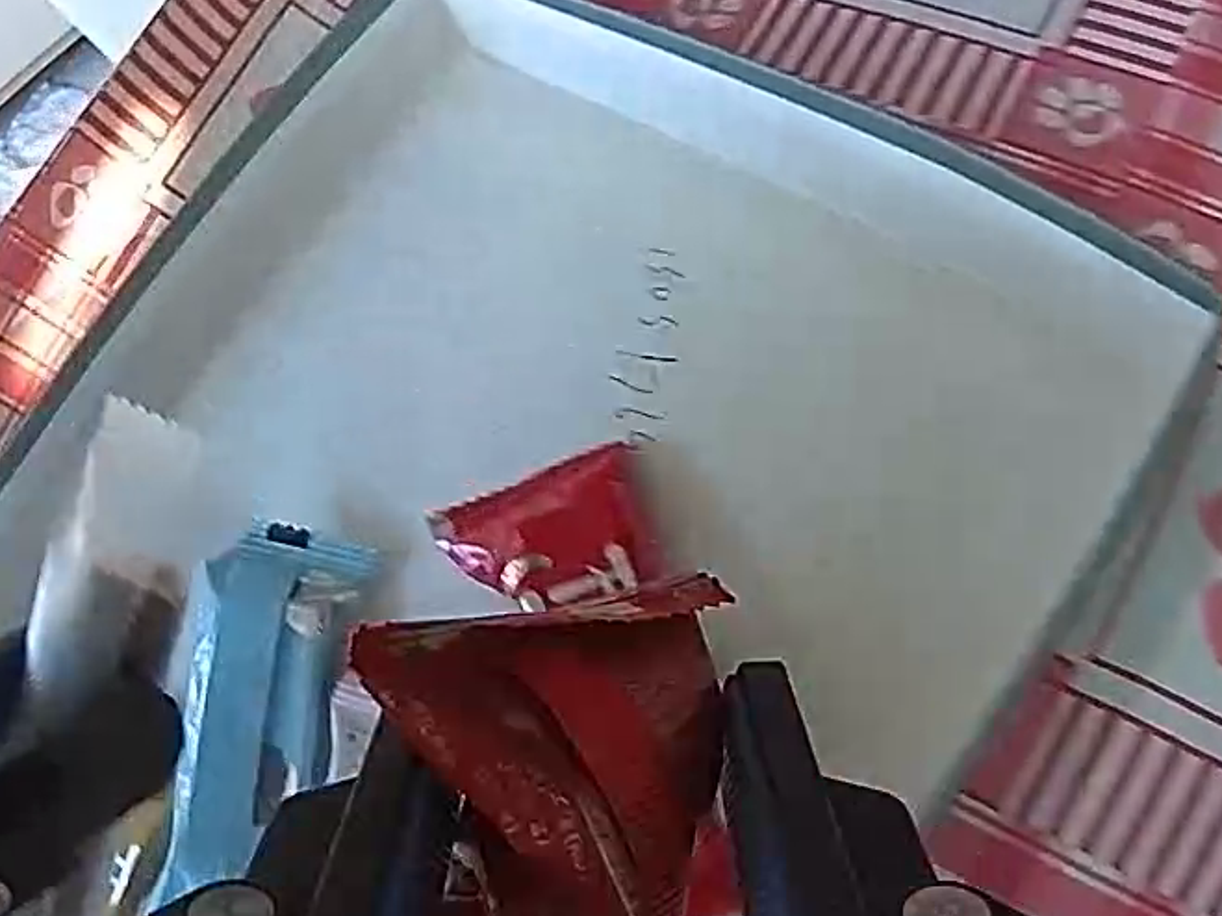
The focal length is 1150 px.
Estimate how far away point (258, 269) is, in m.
0.28
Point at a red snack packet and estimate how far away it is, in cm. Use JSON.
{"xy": [573, 729], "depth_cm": 9.9}
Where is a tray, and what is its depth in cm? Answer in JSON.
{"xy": [521, 229], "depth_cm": 25.6}
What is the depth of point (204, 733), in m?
0.21
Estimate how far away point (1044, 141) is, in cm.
22.1
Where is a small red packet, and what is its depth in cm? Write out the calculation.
Position in the image: (562, 538)
Edge pixels: (471, 578), (642, 508)
Apparent size = sqrt((642 - 471)**2 + (578 - 508)**2) = 185 px
Actual size ~ 3.4 cm
Depth = focal length * actual size / apparent size = 1150 * 3.4 / 185 = 21.1 cm
